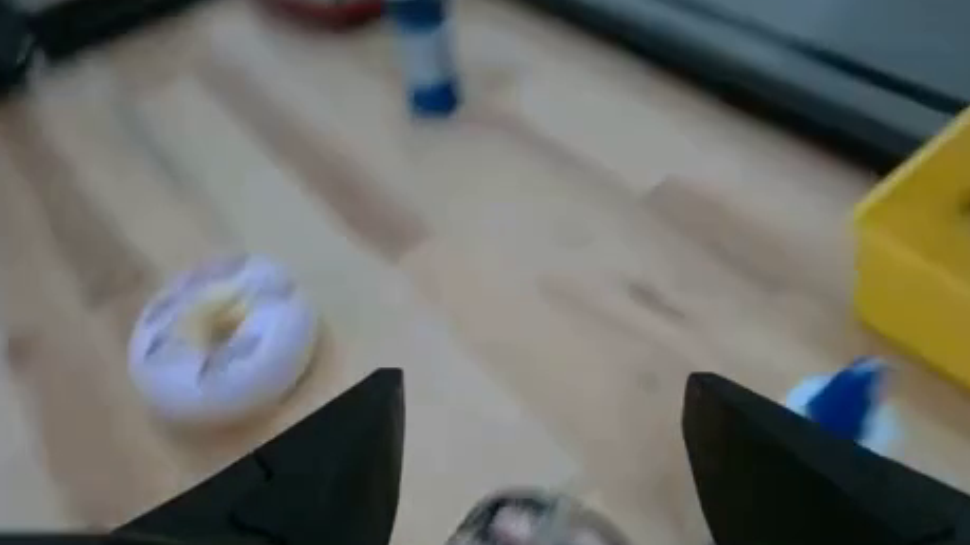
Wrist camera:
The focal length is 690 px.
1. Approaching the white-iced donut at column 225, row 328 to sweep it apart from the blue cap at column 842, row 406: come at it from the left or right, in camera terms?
Right
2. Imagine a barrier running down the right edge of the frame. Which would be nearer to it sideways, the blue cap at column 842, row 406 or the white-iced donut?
The blue cap
